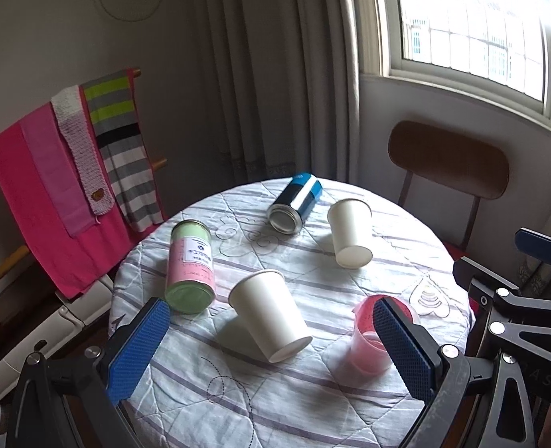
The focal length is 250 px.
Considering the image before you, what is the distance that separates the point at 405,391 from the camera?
186 mm

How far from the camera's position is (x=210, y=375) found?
0.748 ft

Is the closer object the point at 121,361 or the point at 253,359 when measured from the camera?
the point at 121,361

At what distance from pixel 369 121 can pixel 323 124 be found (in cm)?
18.5

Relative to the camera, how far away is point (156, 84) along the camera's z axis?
42.37 inches

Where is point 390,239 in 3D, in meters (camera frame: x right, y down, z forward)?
(0.189, 0.025, 0.374)

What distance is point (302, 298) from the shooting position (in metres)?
0.307

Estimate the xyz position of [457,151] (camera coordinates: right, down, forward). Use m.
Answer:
(0.576, -0.232, 0.595)

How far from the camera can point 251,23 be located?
789 millimetres

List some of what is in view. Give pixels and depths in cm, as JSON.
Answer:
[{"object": "round table", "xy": [314, 424], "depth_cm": 17.7}]

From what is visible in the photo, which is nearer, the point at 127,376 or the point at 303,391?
the point at 127,376

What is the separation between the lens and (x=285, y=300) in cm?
24.9

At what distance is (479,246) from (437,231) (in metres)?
0.194

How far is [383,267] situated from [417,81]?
713 mm

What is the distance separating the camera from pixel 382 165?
89.0 cm

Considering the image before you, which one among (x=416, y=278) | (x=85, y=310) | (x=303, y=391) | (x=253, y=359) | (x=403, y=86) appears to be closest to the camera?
(x=303, y=391)

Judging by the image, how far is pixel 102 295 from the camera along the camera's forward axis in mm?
946

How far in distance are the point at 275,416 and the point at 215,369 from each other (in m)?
0.086
